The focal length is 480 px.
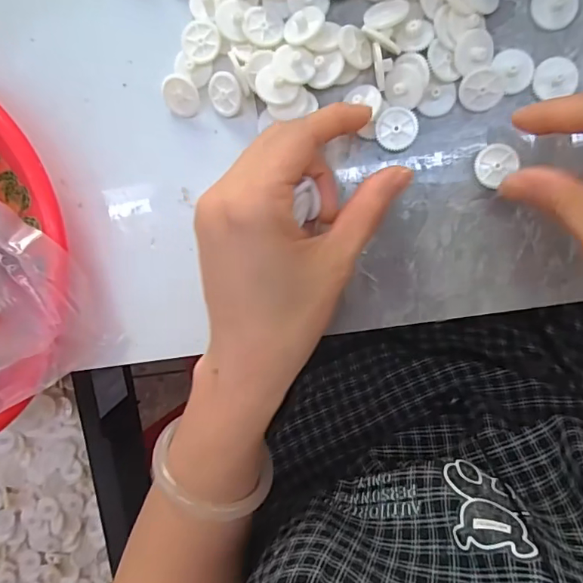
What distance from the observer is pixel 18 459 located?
46.8 cm

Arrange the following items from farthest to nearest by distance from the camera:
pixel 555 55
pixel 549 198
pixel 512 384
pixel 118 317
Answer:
1. pixel 512 384
2. pixel 118 317
3. pixel 555 55
4. pixel 549 198

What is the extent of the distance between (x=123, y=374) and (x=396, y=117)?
373 mm

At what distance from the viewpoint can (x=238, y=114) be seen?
10.30 inches

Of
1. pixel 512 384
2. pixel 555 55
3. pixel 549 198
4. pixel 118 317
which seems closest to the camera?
pixel 549 198

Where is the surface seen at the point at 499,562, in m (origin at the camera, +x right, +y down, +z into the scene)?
(0.094, 0.122, 0.215)

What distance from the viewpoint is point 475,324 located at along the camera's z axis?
1.315 ft

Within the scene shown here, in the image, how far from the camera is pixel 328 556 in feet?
0.764

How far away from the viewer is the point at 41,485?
0.472 meters

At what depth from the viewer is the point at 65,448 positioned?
0.460 meters

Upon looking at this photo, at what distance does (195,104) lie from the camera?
0.855ft

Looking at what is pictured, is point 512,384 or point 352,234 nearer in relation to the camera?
point 352,234

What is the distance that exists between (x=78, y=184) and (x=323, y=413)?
0.772ft

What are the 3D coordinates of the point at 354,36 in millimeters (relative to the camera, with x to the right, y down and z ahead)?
(32, -129, 237)

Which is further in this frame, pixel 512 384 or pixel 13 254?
pixel 512 384

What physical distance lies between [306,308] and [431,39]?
0.147 m

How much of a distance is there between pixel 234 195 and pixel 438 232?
0.394ft

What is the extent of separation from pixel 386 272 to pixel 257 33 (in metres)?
0.142

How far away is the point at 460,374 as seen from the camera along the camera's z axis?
1.120ft

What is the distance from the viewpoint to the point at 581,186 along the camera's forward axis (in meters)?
0.192

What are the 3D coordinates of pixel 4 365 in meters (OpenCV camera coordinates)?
(-0.156, 0.040, 0.270)

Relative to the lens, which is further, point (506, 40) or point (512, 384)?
point (512, 384)

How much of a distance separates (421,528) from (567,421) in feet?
0.364
